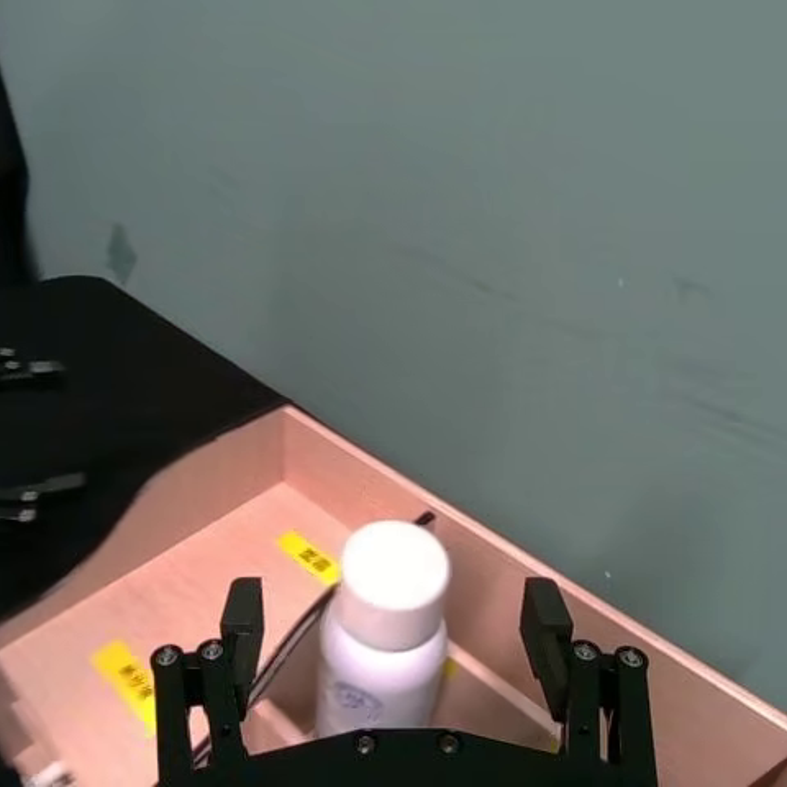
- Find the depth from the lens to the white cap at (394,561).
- Roughly 0.203 m
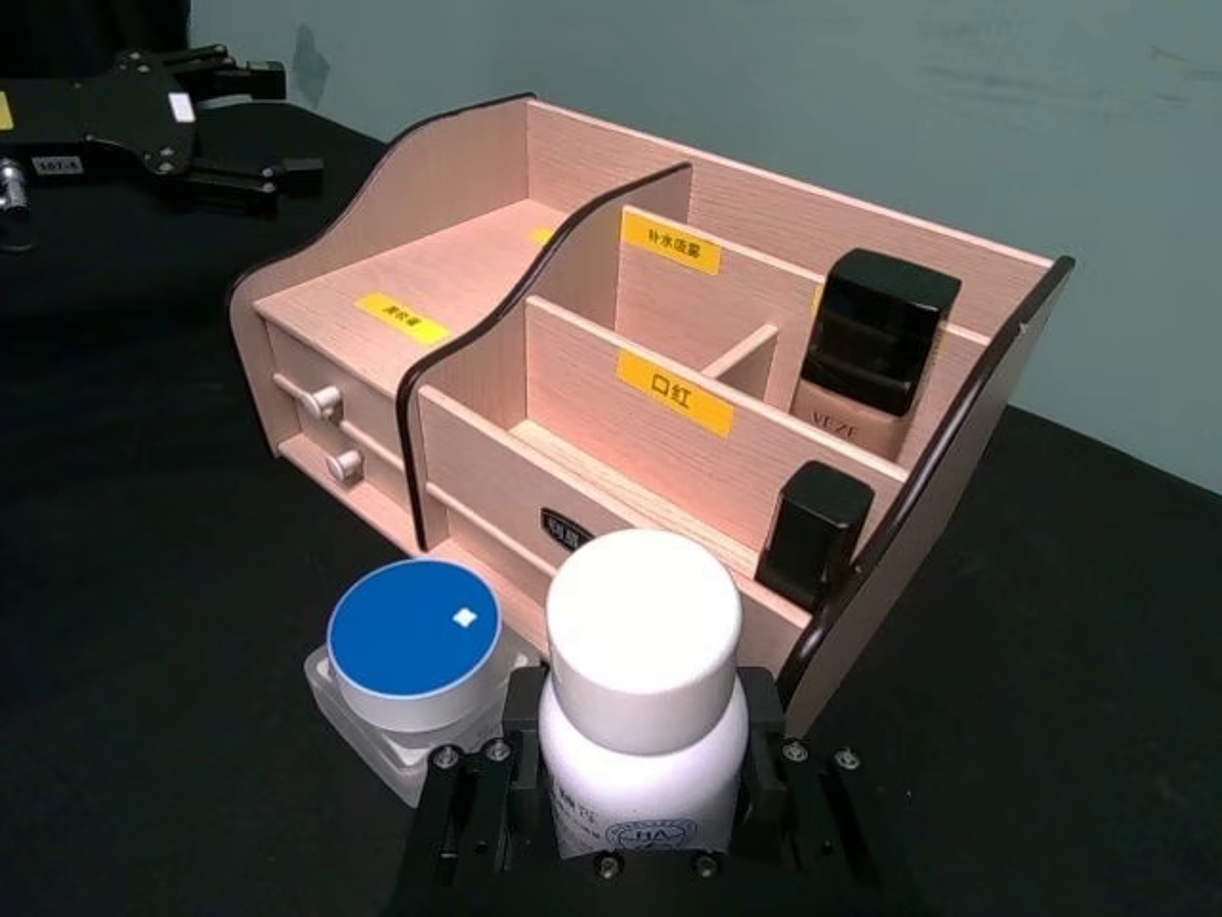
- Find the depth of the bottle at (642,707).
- Roughly 0.117 m
